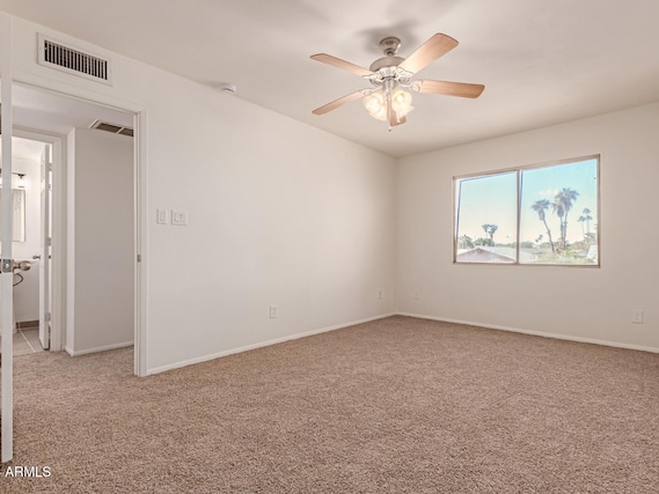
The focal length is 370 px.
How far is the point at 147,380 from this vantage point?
2.82 metres

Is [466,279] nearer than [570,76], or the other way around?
[570,76]

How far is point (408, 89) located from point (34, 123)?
348 cm

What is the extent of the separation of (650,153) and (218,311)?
439 centimetres

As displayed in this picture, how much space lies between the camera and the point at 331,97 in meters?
3.53

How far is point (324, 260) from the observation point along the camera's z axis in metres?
4.55

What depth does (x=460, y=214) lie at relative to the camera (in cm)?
507

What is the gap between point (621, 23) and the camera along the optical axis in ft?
7.58

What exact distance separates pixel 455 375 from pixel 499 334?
1.69 metres

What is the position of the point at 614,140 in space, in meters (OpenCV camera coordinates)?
(2.93, -1.09, 3.77)

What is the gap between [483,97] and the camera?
347 centimetres

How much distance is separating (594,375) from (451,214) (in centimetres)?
268

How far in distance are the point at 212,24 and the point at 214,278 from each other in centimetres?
199

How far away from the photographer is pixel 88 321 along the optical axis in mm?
3752

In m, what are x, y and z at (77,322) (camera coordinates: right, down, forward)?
(-2.43, 0.73, 3.68)

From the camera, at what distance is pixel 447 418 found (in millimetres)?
2148

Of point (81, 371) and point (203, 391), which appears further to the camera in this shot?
point (81, 371)

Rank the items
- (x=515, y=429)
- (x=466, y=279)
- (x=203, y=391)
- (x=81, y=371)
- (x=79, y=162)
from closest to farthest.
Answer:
(x=515, y=429), (x=203, y=391), (x=81, y=371), (x=79, y=162), (x=466, y=279)

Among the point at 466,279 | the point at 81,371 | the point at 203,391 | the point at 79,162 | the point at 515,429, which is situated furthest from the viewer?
the point at 466,279

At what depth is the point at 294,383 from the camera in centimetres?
274

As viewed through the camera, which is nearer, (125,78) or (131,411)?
(131,411)

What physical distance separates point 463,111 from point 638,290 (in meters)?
2.48

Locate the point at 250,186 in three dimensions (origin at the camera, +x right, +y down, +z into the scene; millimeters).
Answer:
(-773, -594, 3718)
